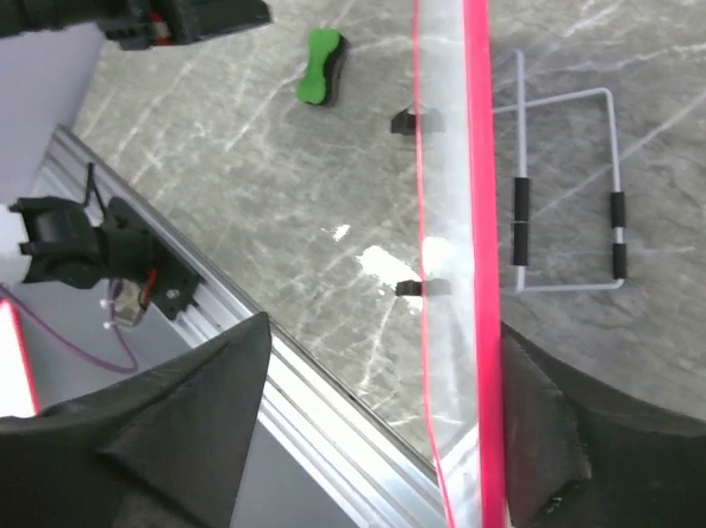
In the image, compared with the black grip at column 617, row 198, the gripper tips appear lower.
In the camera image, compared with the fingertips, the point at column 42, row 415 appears lower.
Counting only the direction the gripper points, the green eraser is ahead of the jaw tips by 35cm.
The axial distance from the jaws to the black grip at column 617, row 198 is 18cm.
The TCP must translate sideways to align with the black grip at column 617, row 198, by 17cm to the right.
